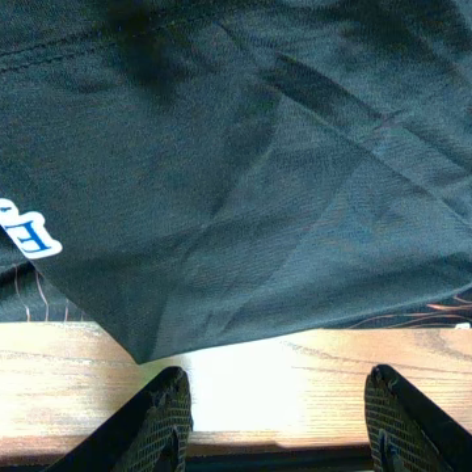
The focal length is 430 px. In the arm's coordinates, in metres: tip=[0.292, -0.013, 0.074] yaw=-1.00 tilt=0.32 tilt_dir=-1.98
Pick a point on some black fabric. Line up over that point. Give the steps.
Black fabric: at (306, 164)
Going straight down, the gripper lands at: (240, 204)
Offset right in the image ~ 0.023 m
Offset up in the image ~ 0.011 m
Image right, in the arm's axes = (cos(yaw), sin(yaw)) = (cos(-1.00), sin(-1.00)) = (0.540, -0.841)
Image up, in the arm's axes = (-sin(yaw), cos(yaw)) = (0.841, 0.540)
Move = offset right * image right + offset up * image up = 0.023 * (0.540, -0.841) + 0.011 * (0.841, 0.540) = (0.022, -0.013) m
Target = tip + move = (0.292, -0.013) + (0.022, -0.013) = (0.314, -0.026) m
Distance to move = sqrt(0.022**2 + (-0.013)**2) = 0.026 m
Lined up before the move (within 0.02 m)? 0.026 >= 0.02, so no
